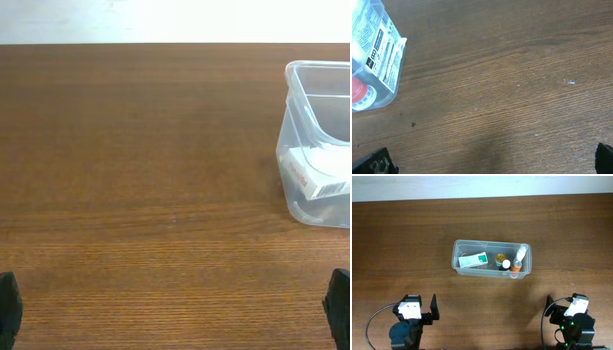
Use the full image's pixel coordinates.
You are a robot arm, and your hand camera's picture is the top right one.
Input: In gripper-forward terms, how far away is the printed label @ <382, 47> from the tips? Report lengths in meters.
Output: About 0.148 meters, forward only.
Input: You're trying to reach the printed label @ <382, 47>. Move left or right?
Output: Left for the printed label @ <382, 47>.
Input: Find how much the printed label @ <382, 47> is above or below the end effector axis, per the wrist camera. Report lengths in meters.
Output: 0.018 meters up.
